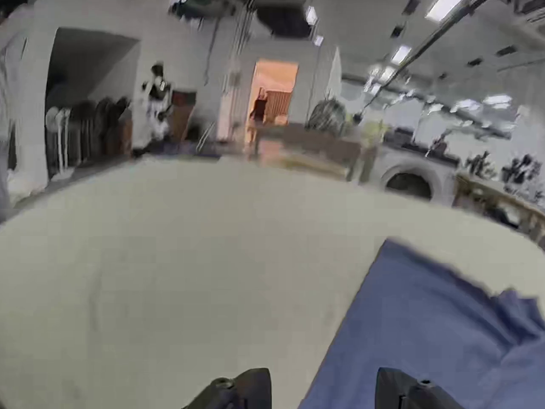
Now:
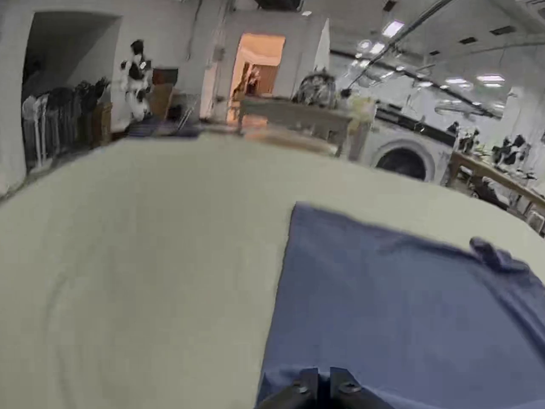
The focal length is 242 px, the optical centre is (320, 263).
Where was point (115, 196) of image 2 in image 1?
[151, 206]
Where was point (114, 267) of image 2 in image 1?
[156, 260]
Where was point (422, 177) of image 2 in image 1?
[429, 197]
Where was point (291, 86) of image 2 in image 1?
[305, 111]
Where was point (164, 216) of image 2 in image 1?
[197, 224]
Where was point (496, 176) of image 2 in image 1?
[506, 197]
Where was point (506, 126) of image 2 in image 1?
[515, 146]
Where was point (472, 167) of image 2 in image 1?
[482, 188]
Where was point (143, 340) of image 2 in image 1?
[182, 313]
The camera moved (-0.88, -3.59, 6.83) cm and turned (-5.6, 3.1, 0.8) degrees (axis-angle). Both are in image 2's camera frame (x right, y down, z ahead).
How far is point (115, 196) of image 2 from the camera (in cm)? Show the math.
Match in image 1: (151, 206)
Lens distortion: too large to triangulate
Depth ≈ 34.8 cm
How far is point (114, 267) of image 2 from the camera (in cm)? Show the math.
Match in image 1: (156, 260)
Lens distortion: too large to triangulate
Depth ≈ 23.3 cm
